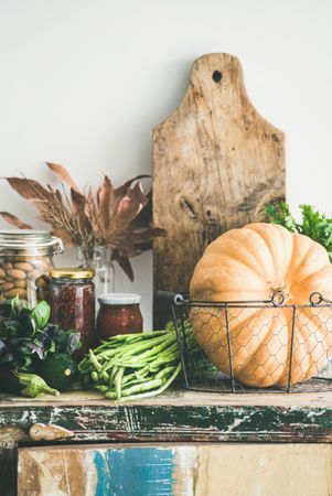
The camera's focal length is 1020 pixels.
**How big is the bunch of green beans at (134, 364) along its longest side?
a) 0.17 m b) 0.24 m c) 0.12 m d) 0.08 m**
a

**How much does the jar of preserves at (74, 304) measure along its longest side?
a) 0.13 m b) 0.06 m**
a

**What would the glass jar lid at (72, 273) measure tip to tip?
a) 0.06 m b) 0.03 m c) 0.04 m d) 0.02 m**
a

**Is the breadth of the jar of preserves at (74, 304) smaller than 0.03 m?
a) No b) Yes**
a

